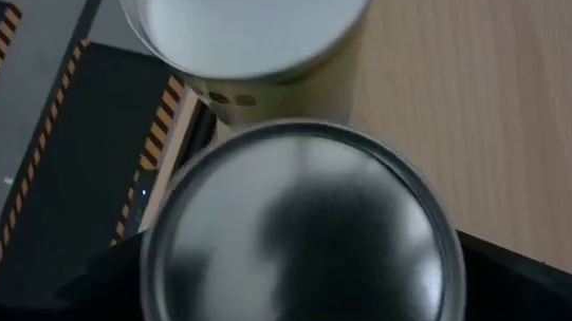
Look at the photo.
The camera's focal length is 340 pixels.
### Discarding the one that sits lower in the picture, which of the silvery lid at pixel (228,33) or the shiny lid at pixel (301,262) is kept?
The silvery lid

### When handing tools across in bottom-to-top image order, which of the shiny lid at pixel (301,262) or the silvery lid at pixel (228,33) passes over last?
The silvery lid

